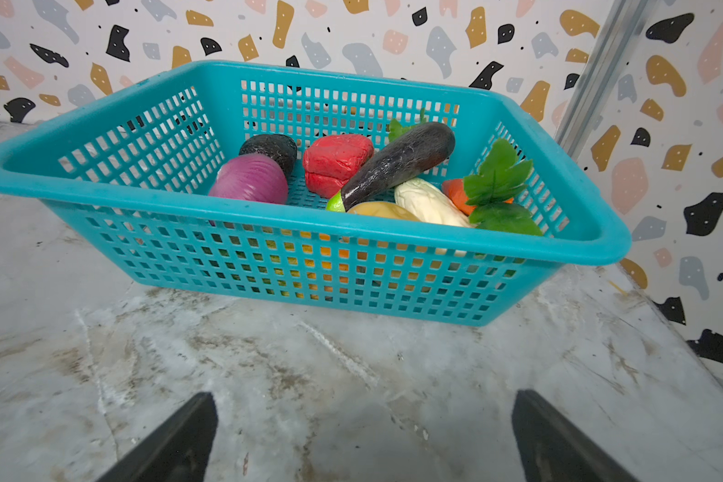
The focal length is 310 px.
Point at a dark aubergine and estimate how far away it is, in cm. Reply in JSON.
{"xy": [420, 150], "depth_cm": 27.8}
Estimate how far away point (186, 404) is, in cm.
8.4
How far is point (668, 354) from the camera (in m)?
0.232
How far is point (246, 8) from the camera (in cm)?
39.1
